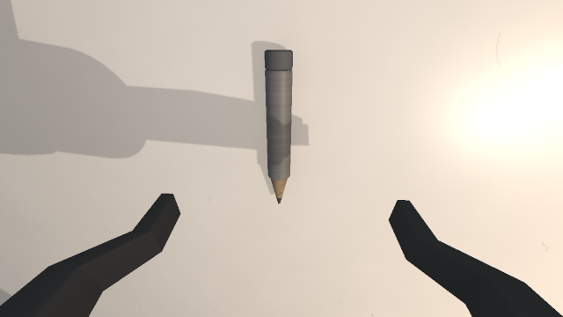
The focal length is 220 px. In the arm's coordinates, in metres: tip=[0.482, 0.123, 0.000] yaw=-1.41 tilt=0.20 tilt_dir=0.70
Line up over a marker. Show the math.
Marker: at (279, 116)
Going straight down, the gripper lands at: (294, 152)
Error right in the picture ≈ -0.009 m
Error up in the picture ≈ 0.029 m
Picture right, in the arm's axes = (cos(yaw), sin(yaw)) = (cos(-1.41), sin(-1.41)) = (0.160, -0.987)
Picture up, in the arm's axes = (-sin(yaw), cos(yaw)) = (0.987, 0.160)
Move = error right × picture right + error up × picture up = -0.009 × (0.160, -0.987) + 0.029 × (0.987, 0.160) = (0.027, 0.014) m
New position = tip + move = (0.482, 0.123) + (0.027, 0.014) = (0.509, 0.137) m
Distance to move = √(0.027² + 0.014²) = 0.030 m
Lined up before moving (within 0.02 m)? 0.030 ≥ 0.02, so no
